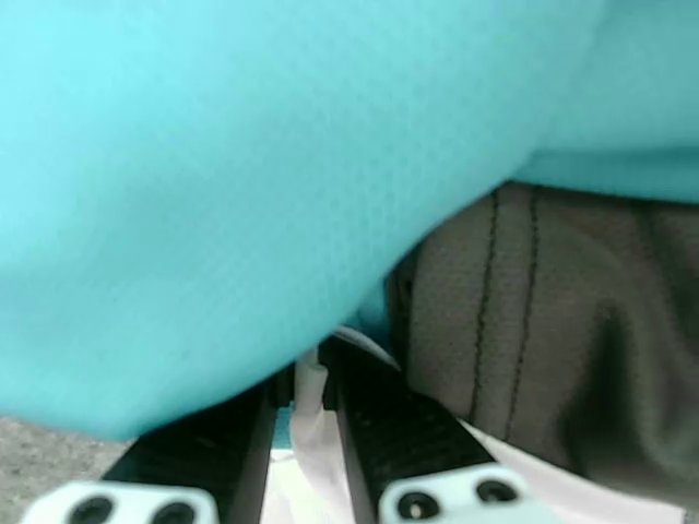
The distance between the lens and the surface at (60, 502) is 7 cm.
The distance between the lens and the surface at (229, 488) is 8 cm.
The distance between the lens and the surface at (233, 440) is 9 cm.
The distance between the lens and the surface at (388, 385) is 10 cm.
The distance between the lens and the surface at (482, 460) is 8 cm.
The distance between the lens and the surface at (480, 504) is 7 cm.
